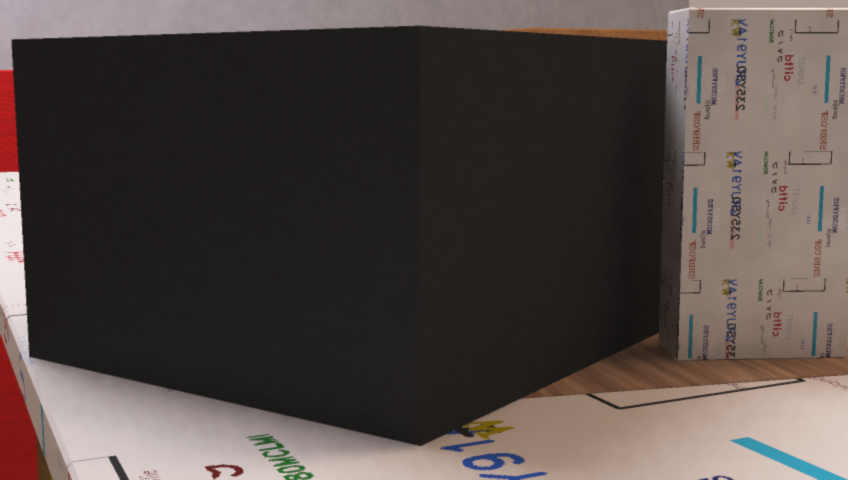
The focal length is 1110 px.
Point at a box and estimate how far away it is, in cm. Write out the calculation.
Position in the image: (755, 184)
Edges: (753, 8), (753, 359)
Span in the image = 359 - 8 = 351 px
Physical span ≈ 18.4 cm
Depth = focal length × physical span / span in the image = 1110 × 18.4 / 351 = 58.2 cm
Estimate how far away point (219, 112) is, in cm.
49.8
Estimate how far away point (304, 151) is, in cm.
47.2
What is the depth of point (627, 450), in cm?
45.2
